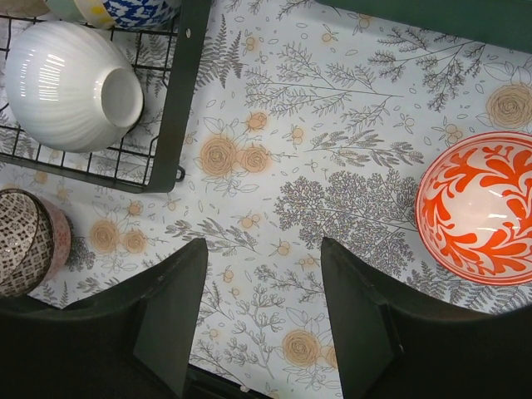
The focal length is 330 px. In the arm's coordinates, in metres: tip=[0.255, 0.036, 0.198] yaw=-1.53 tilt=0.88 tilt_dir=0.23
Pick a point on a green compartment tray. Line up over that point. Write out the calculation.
Green compartment tray: at (499, 22)
Spot straight below the gripper: (308, 220)
Offset right in the picture ≈ 0.152 m
Offset up in the picture ≈ 0.156 m
Picture right, in the arm's axes = (cos(yaw), sin(yaw)) = (cos(-1.53), sin(-1.53)) = (0.041, -0.999)
Picture up, in the arm's axes = (-sin(yaw), cos(yaw)) = (0.999, 0.041)
Move = offset right × picture right + offset up × picture up = 0.152 × (0.041, -0.999) + 0.156 × (0.999, 0.041) = (0.162, -0.145) m
Target = tip + move = (0.255, 0.036) + (0.162, -0.145) = (0.417, -0.109) m
Length of the move = √(0.162² + (-0.145)²) = 0.217 m
Already lined up (within 0.02 m)? 0.217 ≥ 0.02, so no
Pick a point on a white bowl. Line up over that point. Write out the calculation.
White bowl: at (75, 91)
Spot straight below the gripper: (308, 220)
Offset right in the picture ≈ -0.177 m
Offset up in the picture ≈ 0.109 m
Picture right, in the arm's axes = (cos(yaw), sin(yaw)) = (cos(-1.53), sin(-1.53)) = (0.041, -0.999)
Picture up, in the arm's axes = (-sin(yaw), cos(yaw)) = (0.999, 0.041)
Move = offset right × picture right + offset up × picture up = -0.177 × (0.041, -0.999) + 0.109 × (0.999, 0.041) = (0.102, 0.181) m
Target = tip + move = (0.255, 0.036) + (0.102, 0.181) = (0.357, 0.217) m
Length of the move = √(0.102² + 0.181²) = 0.208 m
Already lined up (within 0.02 m)? 0.208 ≥ 0.02, so no
